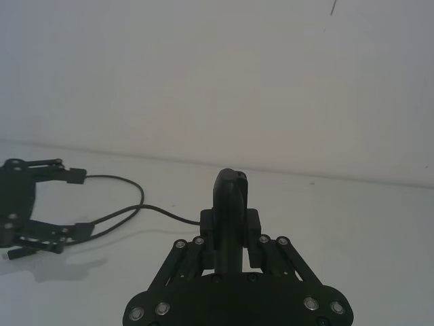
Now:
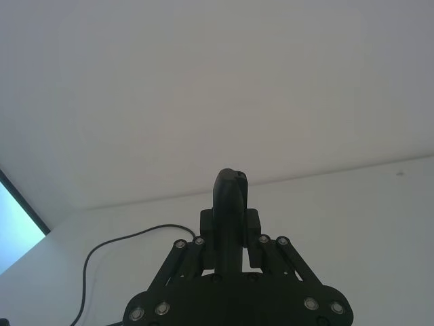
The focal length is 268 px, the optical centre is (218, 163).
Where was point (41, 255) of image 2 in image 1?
out of view
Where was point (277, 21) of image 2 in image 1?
[269, 36]
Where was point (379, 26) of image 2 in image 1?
[333, 73]
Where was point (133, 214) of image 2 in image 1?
[75, 156]
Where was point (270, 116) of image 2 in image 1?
[235, 109]
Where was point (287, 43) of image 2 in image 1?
[270, 57]
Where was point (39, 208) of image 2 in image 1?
out of view
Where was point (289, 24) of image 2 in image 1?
[276, 42]
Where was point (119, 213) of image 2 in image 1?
[57, 151]
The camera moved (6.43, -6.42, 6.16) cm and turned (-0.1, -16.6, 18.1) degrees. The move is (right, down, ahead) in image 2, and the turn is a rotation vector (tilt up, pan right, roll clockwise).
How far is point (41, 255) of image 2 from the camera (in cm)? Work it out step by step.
Match in image 1: out of view, so can't triangulate
Depth by eye ≈ 61.5 cm
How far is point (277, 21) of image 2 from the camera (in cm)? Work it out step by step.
Match in image 1: (269, 36)
Lens distortion: small
With the camera's turn undone = (269, 36) rotated by (0.1, 16.6, -18.1) degrees = (307, 2)
Disparity in x = 307 - 277 = 30 px
Pixels from centre = 307 - 218 = 89 px
Depth = (focal length · move right - pixels from centre · move ahead) / disparity = (268 · 6.43 - 89 · 6.16) / 30 = (1723.24 - 548.24) / 30 = 1175 / 30 = 39.2 cm
